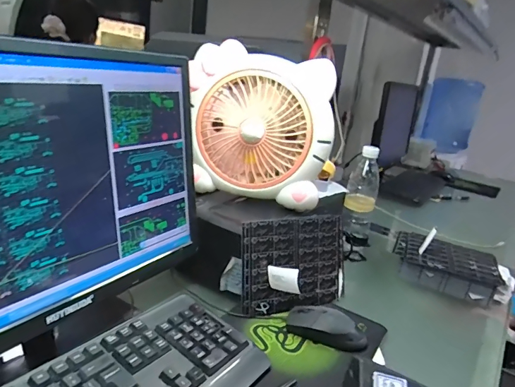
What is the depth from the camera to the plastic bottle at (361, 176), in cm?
87.3
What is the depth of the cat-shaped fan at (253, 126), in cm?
69.0
